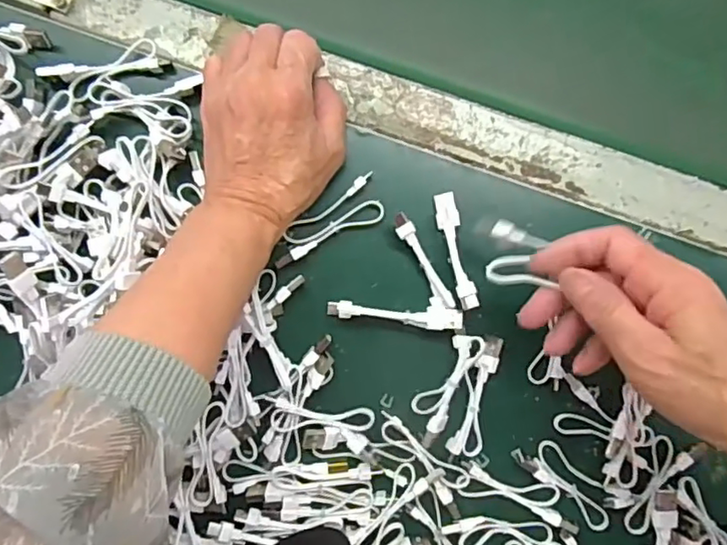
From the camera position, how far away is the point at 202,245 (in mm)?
314

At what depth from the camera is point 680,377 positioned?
260 mm

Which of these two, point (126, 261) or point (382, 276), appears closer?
point (126, 261)

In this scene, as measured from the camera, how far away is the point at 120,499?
0.217 meters

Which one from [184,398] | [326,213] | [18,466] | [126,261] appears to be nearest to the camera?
[18,466]

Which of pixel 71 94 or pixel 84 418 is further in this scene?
pixel 71 94

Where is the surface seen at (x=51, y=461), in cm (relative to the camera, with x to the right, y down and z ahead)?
(-10.8, 6.5, 20.7)

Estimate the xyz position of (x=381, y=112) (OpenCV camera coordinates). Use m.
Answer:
(0.012, -0.106, 0.398)

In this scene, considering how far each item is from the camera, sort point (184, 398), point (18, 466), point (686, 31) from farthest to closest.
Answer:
point (686, 31) → point (184, 398) → point (18, 466)

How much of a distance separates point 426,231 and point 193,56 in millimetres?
193

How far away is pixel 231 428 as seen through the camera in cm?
36.1

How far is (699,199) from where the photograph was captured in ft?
1.297

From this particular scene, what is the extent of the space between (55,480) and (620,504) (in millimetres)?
324

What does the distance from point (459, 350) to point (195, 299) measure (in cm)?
17.0

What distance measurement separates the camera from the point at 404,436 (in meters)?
0.374

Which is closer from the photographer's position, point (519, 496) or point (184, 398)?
point (184, 398)

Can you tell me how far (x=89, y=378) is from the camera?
23.8cm

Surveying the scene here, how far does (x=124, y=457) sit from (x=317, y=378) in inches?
6.40

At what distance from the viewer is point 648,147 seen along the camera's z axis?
42.1cm

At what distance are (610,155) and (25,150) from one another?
14.68 inches

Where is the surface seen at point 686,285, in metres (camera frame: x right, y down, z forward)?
(0.146, 0.006, 0.271)

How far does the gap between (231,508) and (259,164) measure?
0.687ft

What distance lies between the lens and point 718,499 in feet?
1.238
